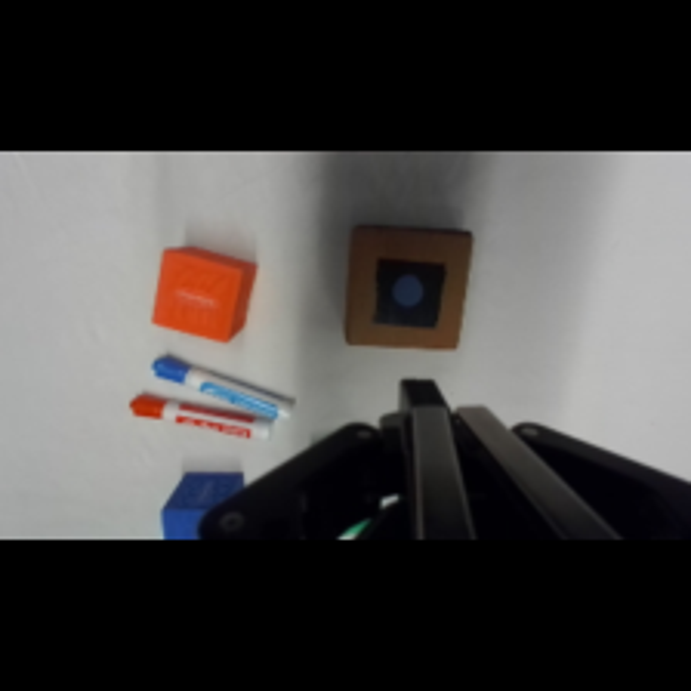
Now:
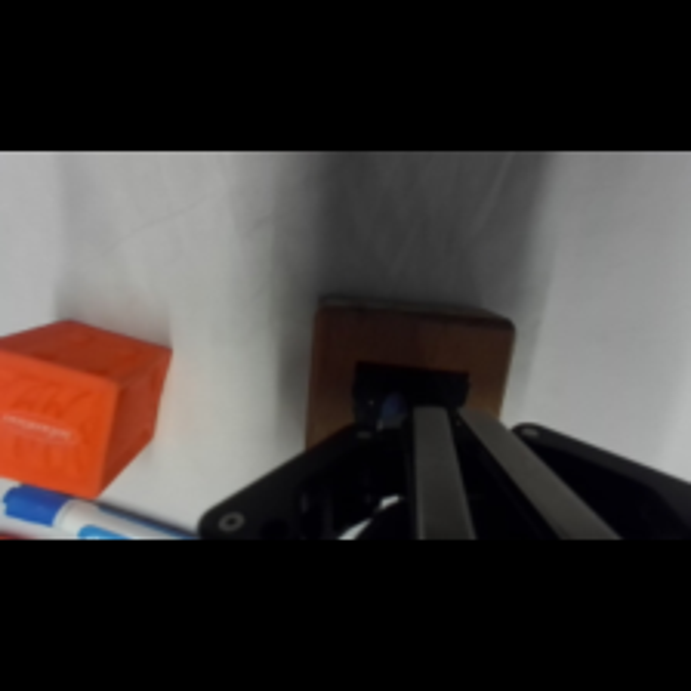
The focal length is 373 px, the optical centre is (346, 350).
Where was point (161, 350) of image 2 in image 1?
[251, 265]
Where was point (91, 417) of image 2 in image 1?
[225, 292]
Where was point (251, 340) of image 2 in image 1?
[308, 257]
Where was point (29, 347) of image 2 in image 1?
[187, 253]
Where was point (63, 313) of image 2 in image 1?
[189, 241]
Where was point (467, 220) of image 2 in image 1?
[444, 173]
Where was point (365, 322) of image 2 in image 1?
[382, 233]
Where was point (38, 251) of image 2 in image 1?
[176, 202]
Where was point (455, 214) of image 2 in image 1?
[436, 169]
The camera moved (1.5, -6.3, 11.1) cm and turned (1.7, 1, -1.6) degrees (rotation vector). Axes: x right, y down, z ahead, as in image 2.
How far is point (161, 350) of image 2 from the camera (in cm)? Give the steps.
In image 1: (251, 265)
Lens distortion: small
Without the rotation = (251, 265) rotated by (-1.7, -1, 1.6) degrees = (247, 274)
Parallax in x = 247 - 161 = 86 px
Pixels from centre = 247 - 346 = -99 px
Depth = (focal length * move right - pixels from centre * move ahead) / parallax = (373 * 1.5 - (-99) * 11.1) / 86 = (559.5 - (-1098.9)) / 86 = 1658.4 / 86 = 19.3 cm
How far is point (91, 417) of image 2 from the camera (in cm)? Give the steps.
In image 1: (225, 292)
Lens distortion: small
Without the rotation = (225, 292) rotated by (-1.7, -1, 1.6) degrees = (220, 300)
Parallax in x = 220 - 91 = 129 px
Pixels from centre = 220 - 346 = -126 px
Depth = (focal length * move right - pixels from centre * move ahead) / parallax = (373 * 1.5 - (-126) * 11.1) / 129 = (559.5 - (-1398.6)) / 129 = 1958.1 / 129 = 15.2 cm
